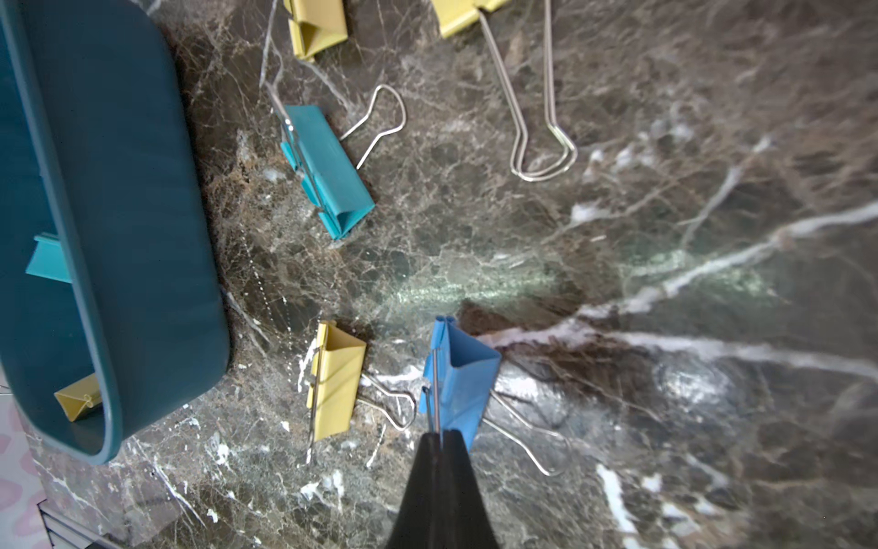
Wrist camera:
Q: Which direction and how far sideways to align the fingertips with the pale yellow clip at 77,397?
A: 22.5 cm left
Q: What is the teal binder clip at 312,149's position relative to the fingertips, in the tool frame?
A: 5.2 cm left, 7.4 cm up, 7.3 cm forward
Q: Left or right: where is the yellow binder clip at 336,367 relative to the jaws?
A: left
Q: How far is the pale yellow clip at 77,397 in front of your fingers, counting only the gripper's forward direction?
A: 7.6 cm
Q: How far into the scene is the yellow binder clip at 336,367, counting from the camera?
A: 14.5 cm
